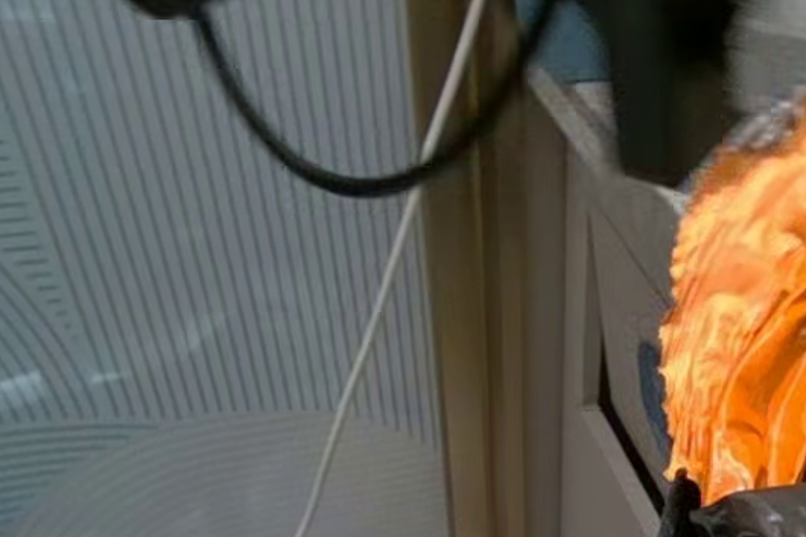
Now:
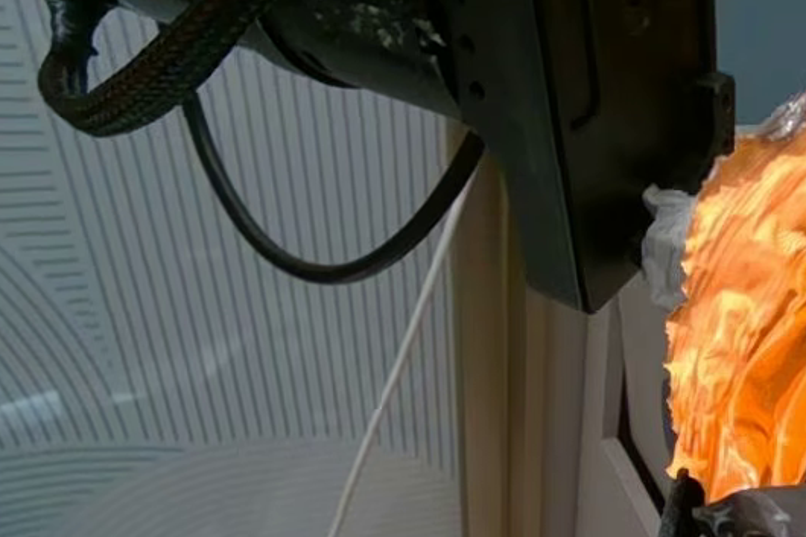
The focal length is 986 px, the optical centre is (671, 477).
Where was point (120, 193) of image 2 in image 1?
[77, 163]
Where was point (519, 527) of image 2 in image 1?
[504, 499]
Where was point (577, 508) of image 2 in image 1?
[561, 479]
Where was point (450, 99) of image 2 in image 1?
moved
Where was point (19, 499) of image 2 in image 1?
out of view
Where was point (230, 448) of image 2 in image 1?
[205, 424]
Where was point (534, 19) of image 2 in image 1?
moved
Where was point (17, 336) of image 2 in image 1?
out of view
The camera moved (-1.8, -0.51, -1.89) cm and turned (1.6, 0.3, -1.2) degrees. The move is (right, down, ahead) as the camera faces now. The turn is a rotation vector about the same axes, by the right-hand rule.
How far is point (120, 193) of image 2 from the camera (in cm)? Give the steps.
Same point in image 1: (77, 163)
Lens distortion: small
Corrected for the turn = (77, 163) rotated by (-1.6, -0.3, 1.2) degrees = (81, 180)
Parallax in x = 81 - 120 = -39 px
Pixels from centre = 81 - 671 = -590 px
Depth = (focal length * move right - pixels from centre * move ahead) / parallax = (986 * (-1.8) - (-590) * (-1.89)) / (-39) = (-1774.8 - 1115.1) / (-39) = -2889.9 / (-39) = 74.1 cm
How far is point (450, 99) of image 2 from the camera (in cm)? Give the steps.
Same point in image 1: it moved, so can't triangulate
Depth ≈ 17.2 cm
